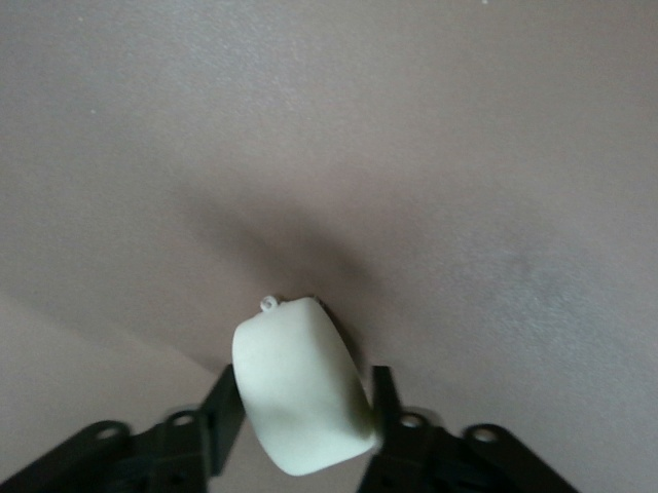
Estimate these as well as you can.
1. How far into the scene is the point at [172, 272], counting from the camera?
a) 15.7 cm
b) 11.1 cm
a
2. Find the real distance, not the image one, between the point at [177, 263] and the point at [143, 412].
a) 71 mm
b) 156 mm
a
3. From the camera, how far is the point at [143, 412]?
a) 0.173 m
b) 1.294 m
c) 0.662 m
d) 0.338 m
a
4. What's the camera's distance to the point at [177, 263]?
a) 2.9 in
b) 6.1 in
b
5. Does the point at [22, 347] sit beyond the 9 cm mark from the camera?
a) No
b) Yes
b
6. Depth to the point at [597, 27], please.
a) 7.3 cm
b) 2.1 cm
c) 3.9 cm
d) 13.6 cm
d
